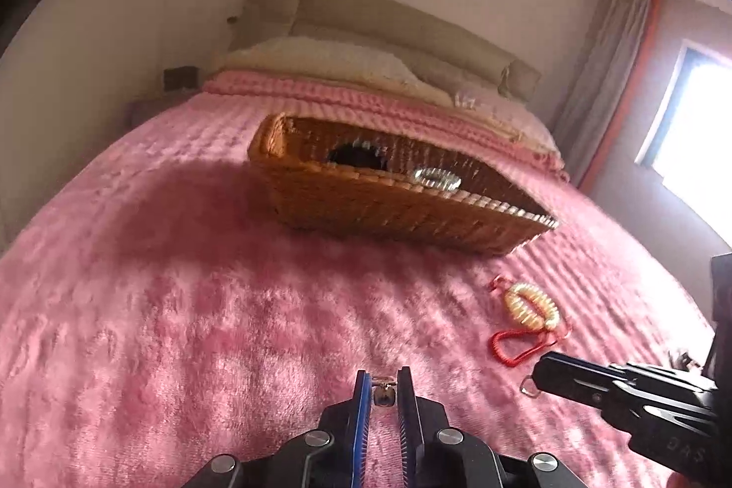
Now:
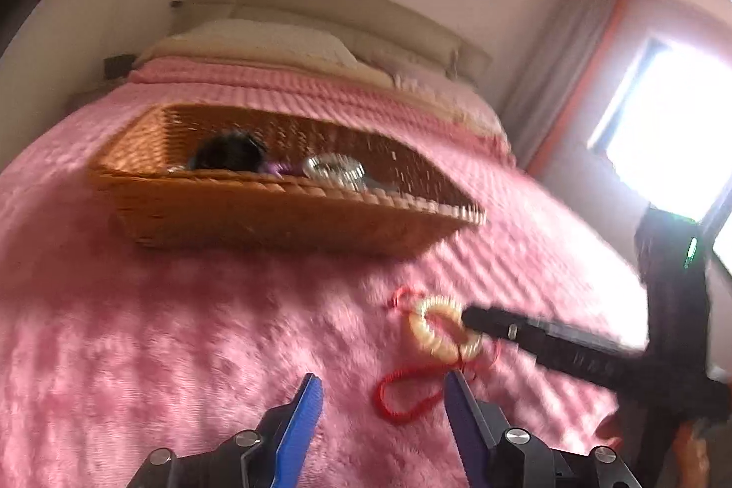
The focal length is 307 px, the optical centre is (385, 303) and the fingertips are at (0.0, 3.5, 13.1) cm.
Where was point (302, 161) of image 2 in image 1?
[407, 172]
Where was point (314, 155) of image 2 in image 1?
[414, 167]
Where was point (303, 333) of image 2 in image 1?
[434, 300]
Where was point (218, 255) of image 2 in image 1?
[356, 239]
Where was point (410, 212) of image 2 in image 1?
[505, 215]
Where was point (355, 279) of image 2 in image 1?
[463, 267]
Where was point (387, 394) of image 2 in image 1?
[498, 346]
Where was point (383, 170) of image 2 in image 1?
[470, 182]
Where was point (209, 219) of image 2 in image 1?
[359, 208]
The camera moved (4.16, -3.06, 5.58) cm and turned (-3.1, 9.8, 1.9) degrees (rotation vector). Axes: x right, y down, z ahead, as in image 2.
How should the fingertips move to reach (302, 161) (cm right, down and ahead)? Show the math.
Same point in image 1: (407, 172)
Lens distortion: too large to triangulate
Depth by eye ≈ 28.5 cm
Right of the camera ≈ -8.6 cm
Down from the camera ≈ -14.7 cm
From the fingertips = (right, down, depth) − fingertips = (-8.6, -14.7, 28.5) − (0.0, 3.5, 13.1) = (-8.6, -18.2, 15.4) cm
Between the fingers? no
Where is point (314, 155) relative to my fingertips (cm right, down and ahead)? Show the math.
Same point in image 1: (414, 167)
Lens distortion: too large to triangulate
Depth by eye ≈ 28.8 cm
Right of the camera ≈ -7.4 cm
Down from the camera ≈ -15.5 cm
From the fingertips = (right, down, depth) − fingertips = (-7.4, -15.5, 28.8) − (0.0, 3.5, 13.1) = (-7.4, -19.0, 15.7) cm
Between the fingers? no
